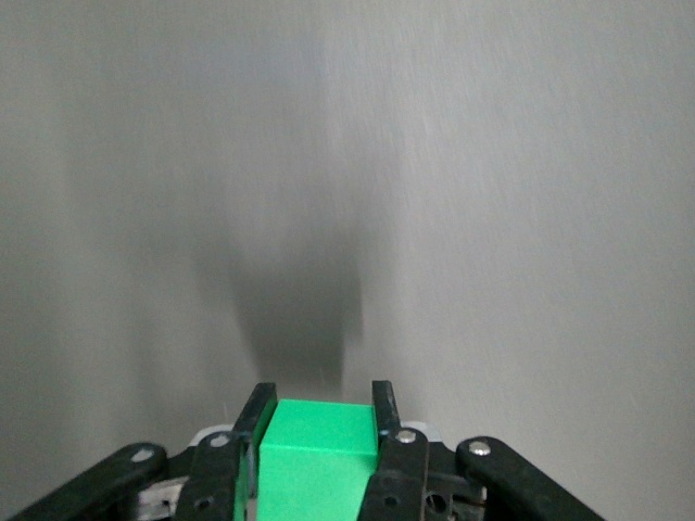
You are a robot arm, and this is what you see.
Estimate how far from the lens the green cube is. Give it in cm.
=> Approx. 11.8cm.
What is the depth value of point <325, 102>? Give it in cm.
=> Approx. 17.5cm.
